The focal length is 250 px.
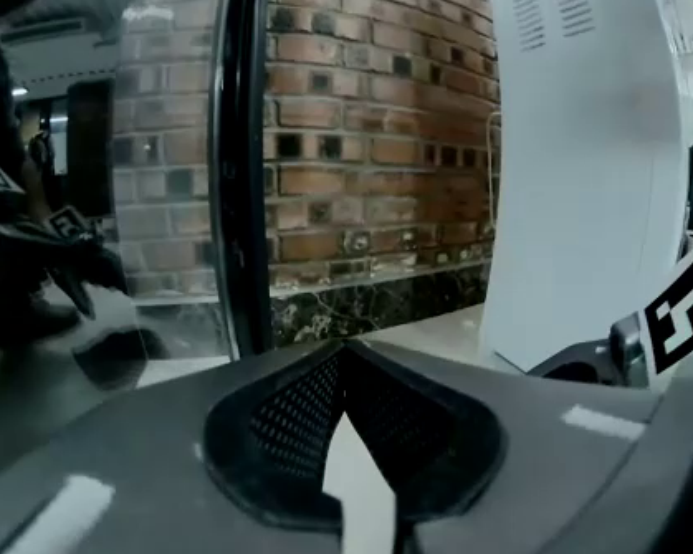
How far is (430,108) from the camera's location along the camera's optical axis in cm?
42.9

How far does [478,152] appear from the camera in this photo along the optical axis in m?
0.507

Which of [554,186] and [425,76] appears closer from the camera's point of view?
[554,186]

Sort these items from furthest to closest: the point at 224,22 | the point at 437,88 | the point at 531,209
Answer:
the point at 437,88 > the point at 531,209 > the point at 224,22

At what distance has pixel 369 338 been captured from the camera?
531 millimetres

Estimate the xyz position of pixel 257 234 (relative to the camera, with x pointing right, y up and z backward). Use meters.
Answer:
(-0.094, 0.043, -0.250)

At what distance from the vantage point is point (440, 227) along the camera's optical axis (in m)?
0.538

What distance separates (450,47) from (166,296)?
0.784 metres

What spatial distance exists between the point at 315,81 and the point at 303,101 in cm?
4.4

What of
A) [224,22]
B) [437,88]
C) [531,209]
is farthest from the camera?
[437,88]

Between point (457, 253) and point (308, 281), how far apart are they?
36.2 cm

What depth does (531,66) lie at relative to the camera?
0.791 ft

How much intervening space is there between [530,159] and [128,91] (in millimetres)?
659

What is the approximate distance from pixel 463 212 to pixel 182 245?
591 millimetres

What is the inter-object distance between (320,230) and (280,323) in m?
0.190

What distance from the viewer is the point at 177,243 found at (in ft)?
1.222

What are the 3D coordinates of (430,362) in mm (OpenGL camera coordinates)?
(30, -31, -88)

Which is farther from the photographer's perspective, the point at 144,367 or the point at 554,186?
the point at 144,367

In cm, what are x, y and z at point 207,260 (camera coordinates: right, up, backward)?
(-23.9, 2.1, -40.0)

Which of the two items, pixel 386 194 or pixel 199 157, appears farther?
pixel 386 194

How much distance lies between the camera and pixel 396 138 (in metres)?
0.429

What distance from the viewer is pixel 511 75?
0.276m

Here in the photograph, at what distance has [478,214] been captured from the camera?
0.566 m
